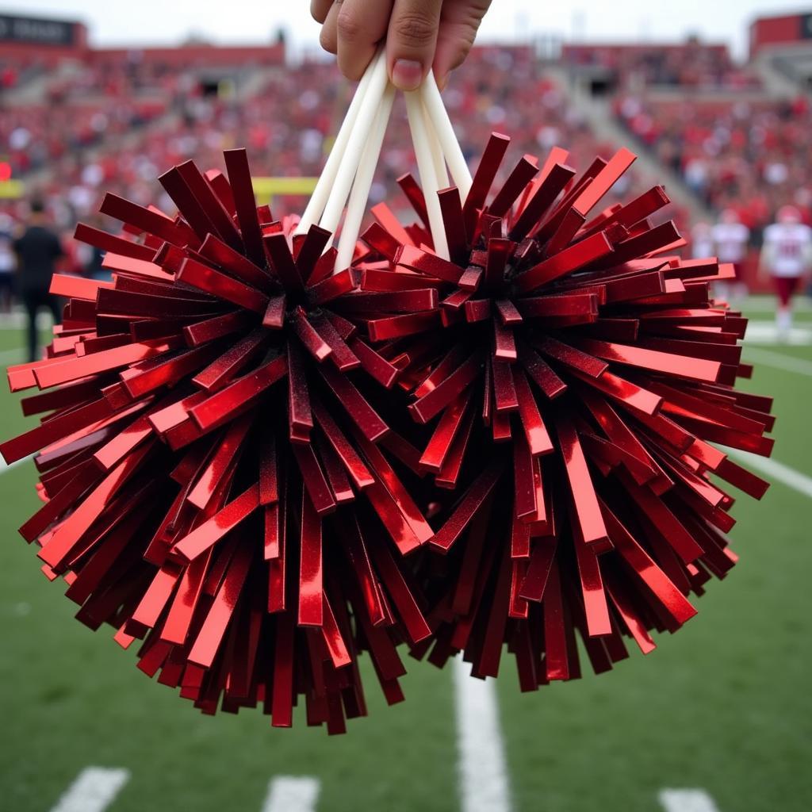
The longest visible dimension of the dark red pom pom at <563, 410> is 0.27 m.
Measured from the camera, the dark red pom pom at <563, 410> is 0.69 m away.
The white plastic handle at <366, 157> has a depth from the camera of 0.70 m.
